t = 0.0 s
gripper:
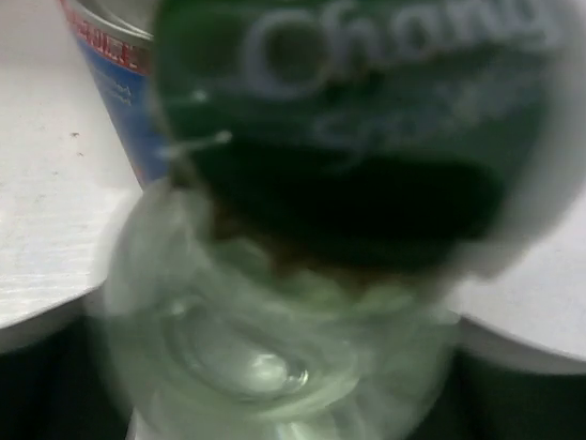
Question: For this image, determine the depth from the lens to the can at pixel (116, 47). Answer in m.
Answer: roughly 0.078 meters

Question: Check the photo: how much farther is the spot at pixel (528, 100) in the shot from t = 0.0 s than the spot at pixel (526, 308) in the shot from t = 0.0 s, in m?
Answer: roughly 0.050 meters

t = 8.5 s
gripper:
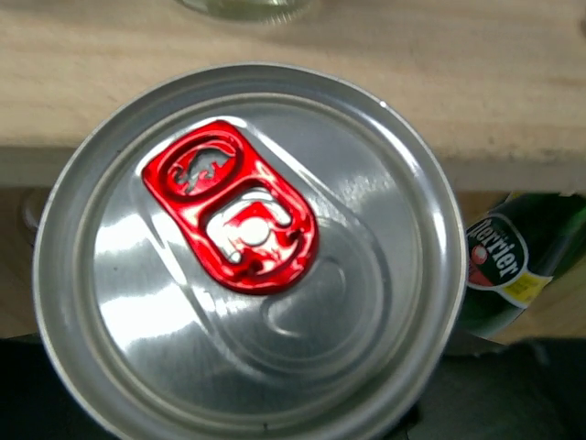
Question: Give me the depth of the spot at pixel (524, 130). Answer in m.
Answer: roughly 0.100 meters

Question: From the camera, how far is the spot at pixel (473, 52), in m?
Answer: roughly 0.118 meters

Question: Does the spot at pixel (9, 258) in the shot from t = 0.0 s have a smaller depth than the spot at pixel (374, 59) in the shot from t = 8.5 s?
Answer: no

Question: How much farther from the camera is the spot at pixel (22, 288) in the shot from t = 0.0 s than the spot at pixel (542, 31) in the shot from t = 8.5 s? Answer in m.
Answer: 0.040 meters

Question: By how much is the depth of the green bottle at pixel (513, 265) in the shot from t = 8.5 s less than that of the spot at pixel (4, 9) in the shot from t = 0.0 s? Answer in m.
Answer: 0.041 meters

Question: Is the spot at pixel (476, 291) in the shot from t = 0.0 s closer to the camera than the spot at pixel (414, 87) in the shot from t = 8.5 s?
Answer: no

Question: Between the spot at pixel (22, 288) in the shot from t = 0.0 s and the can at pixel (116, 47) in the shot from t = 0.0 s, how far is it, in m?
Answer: roughly 0.141 meters

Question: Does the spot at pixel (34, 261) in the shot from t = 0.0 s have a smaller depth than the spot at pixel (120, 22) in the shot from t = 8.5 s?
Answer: no

